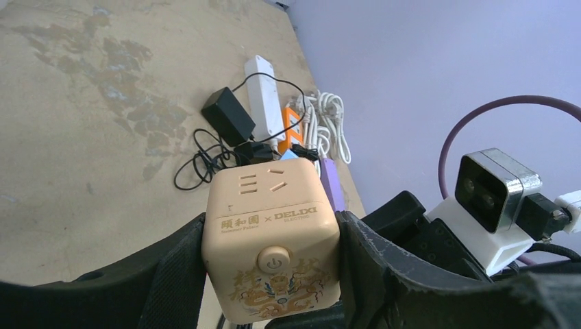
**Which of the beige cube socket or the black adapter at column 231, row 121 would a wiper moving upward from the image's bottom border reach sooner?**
The beige cube socket.

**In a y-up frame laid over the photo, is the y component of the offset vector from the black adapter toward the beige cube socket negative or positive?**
Negative.

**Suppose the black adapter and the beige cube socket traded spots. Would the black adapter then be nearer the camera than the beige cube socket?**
Yes.

